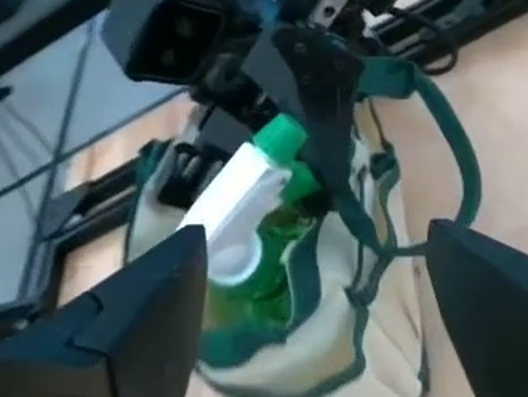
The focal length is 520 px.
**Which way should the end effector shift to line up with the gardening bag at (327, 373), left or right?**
right

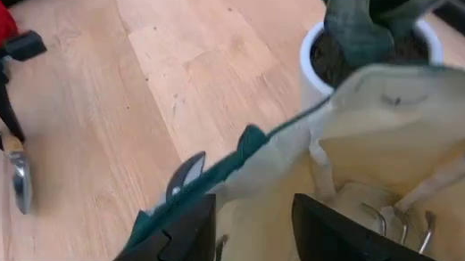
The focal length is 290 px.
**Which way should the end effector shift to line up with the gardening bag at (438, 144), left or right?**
right

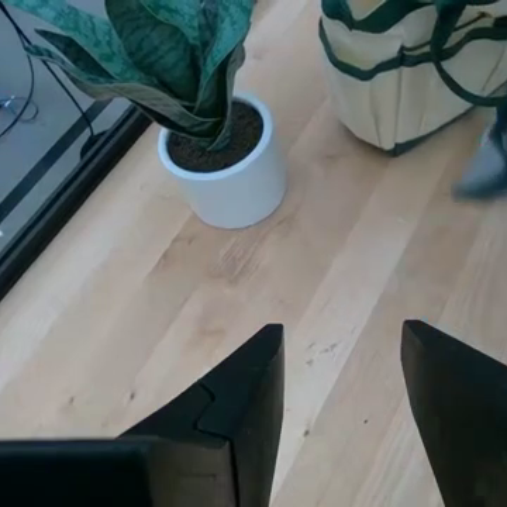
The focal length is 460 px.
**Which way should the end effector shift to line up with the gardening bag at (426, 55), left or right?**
right

